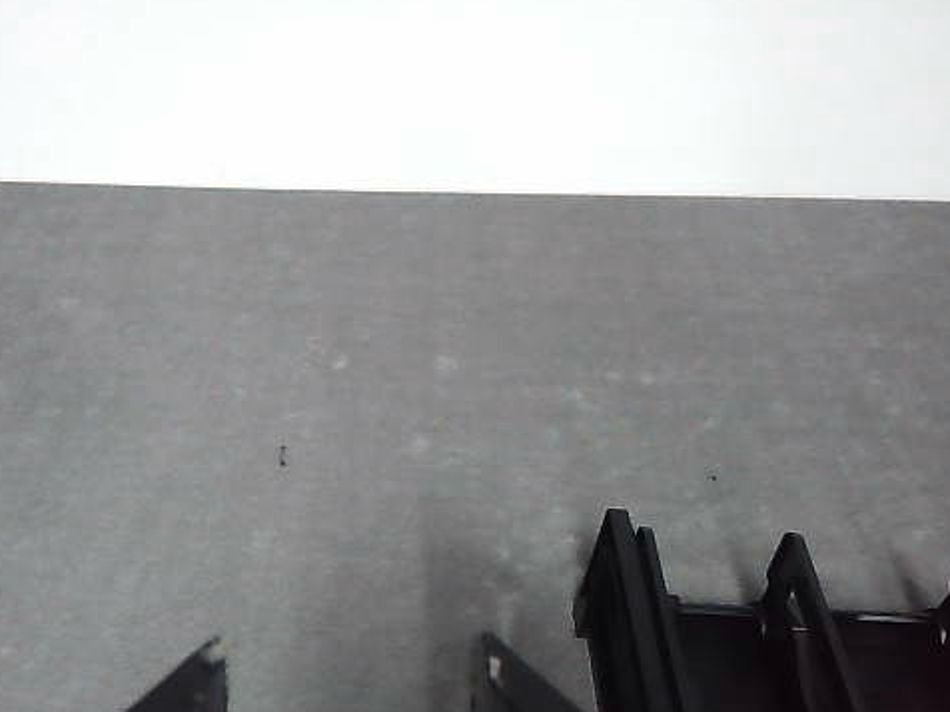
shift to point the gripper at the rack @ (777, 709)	0.18 m to the right, 0.17 m down
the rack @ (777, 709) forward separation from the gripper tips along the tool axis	0.23 m
